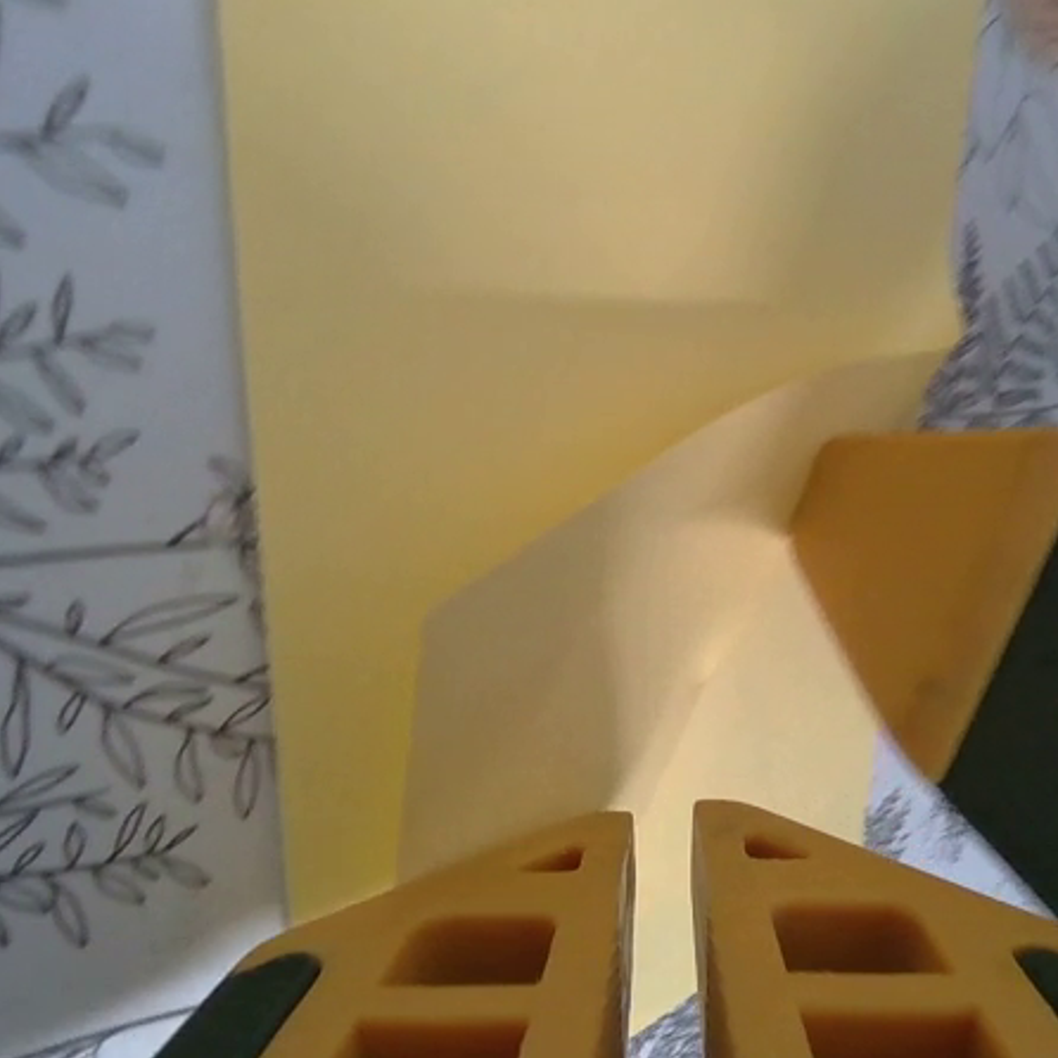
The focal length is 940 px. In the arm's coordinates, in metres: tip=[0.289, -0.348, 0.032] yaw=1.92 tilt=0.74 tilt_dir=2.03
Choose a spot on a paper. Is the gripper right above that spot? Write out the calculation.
Paper: at (577, 188)
Spot straight below the gripper: (544, 762)
Offset right in the image ~ 0.009 m
Offset up in the image ~ 0.062 m
Image right, in the arm's axes = (cos(yaw), sin(yaw)) = (cos(1.92), sin(1.92)) = (-0.342, 0.940)
Image up, in the arm's axes = (-sin(yaw), cos(yaw)) = (-0.940, -0.342)
Move = offset right * image right + offset up * image up = 0.009 * (-0.342, 0.940) + 0.062 * (-0.940, -0.342) = (-0.061, -0.013) m
Target = tip + move = (0.289, -0.348) + (-0.061, -0.013) = (0.228, -0.361) m
Length of the move = sqrt((-0.061)**2 + (-0.013)**2) = 0.062 m
Lined up (within 0.02 m)? 0.062 >= 0.02, so no
